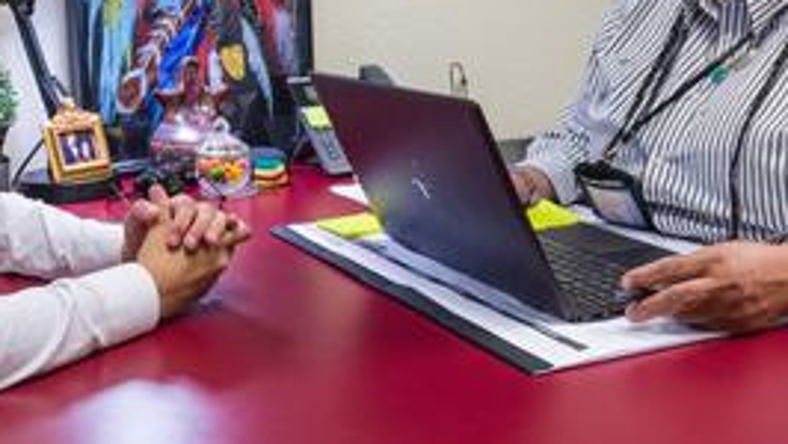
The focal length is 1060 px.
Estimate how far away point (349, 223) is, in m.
1.419
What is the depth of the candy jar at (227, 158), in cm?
166.4
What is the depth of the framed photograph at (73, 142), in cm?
166.5
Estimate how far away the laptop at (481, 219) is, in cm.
109.3
